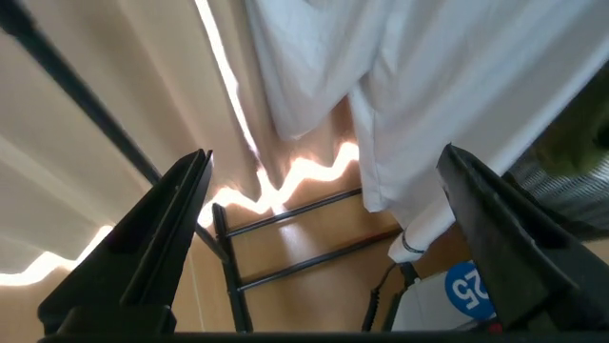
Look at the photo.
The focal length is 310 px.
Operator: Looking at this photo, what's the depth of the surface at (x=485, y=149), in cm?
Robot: Approximately 35 cm.
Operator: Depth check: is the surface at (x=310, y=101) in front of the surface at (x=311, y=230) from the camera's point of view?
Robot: Yep.
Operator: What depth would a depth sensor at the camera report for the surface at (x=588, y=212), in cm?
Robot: Approximately 69 cm.
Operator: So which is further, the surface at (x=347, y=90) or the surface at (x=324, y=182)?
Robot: The surface at (x=324, y=182).
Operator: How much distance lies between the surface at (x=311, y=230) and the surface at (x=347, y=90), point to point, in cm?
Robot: Approximately 54 cm.
